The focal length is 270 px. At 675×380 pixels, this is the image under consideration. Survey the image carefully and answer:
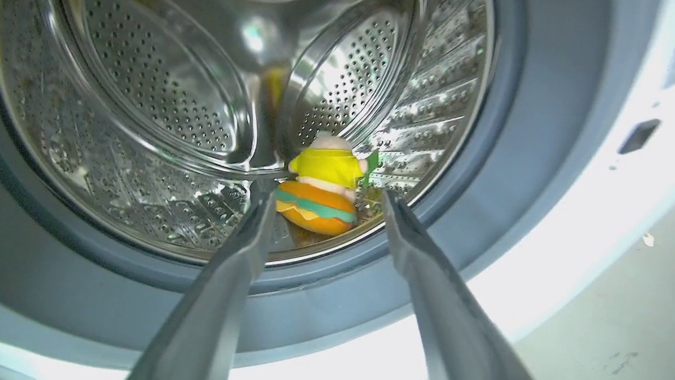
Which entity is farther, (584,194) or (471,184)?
(471,184)

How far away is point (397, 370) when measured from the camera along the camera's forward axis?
0.954ft

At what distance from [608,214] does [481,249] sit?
3.84 inches

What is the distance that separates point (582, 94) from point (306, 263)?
0.26 meters

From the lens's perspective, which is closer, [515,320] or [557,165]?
[557,165]

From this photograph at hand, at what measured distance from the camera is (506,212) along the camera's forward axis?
206mm

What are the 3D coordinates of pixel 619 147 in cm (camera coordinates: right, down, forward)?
(16.4, -2.5, 14.8)

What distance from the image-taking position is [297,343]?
0.21 m

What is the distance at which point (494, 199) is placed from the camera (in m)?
0.22

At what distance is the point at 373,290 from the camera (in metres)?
0.25

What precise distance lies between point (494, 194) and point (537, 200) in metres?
0.03

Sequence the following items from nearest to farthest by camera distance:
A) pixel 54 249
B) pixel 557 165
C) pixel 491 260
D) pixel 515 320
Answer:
pixel 54 249 → pixel 557 165 → pixel 491 260 → pixel 515 320

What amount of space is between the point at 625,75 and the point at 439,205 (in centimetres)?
16.1

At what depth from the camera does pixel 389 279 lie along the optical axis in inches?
9.87

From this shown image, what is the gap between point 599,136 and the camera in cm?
14.2

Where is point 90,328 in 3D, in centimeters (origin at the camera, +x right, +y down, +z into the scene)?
(-13.4, 7.5, 13.8)

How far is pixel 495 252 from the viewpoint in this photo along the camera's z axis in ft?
0.68
